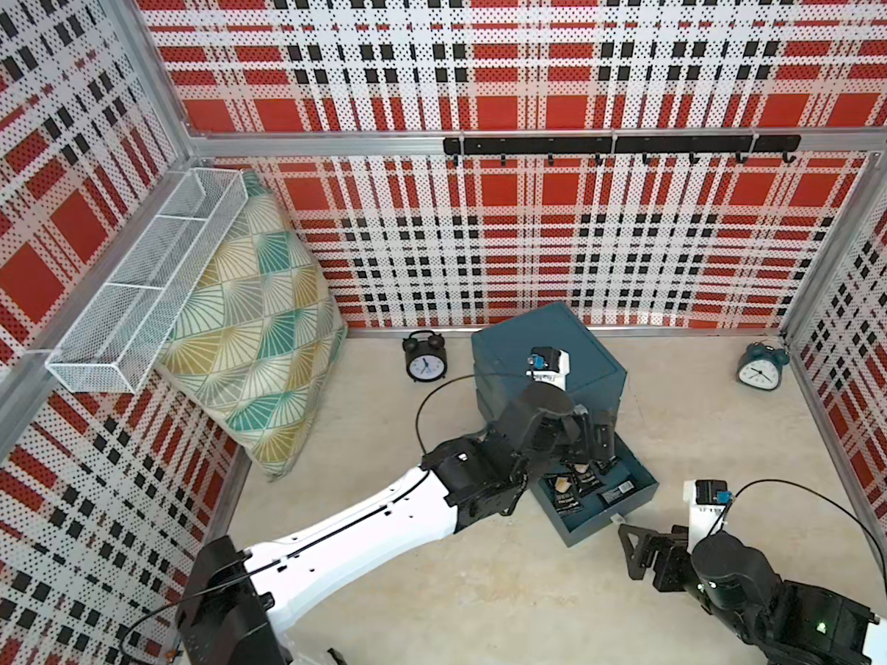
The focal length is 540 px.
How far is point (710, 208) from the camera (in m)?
1.054
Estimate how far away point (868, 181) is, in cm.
96.5
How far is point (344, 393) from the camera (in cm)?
118.7
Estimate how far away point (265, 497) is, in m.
0.965
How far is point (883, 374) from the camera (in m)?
0.978
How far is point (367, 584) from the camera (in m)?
0.884
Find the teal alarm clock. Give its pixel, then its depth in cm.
(762, 365), 109.2 cm
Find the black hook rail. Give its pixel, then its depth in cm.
(694, 145), 90.3 cm
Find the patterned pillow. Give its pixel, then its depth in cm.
(253, 343), 86.9 cm
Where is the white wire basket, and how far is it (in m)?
(122, 333), 0.708 m
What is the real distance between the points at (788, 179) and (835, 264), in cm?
22.0
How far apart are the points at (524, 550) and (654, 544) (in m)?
0.305
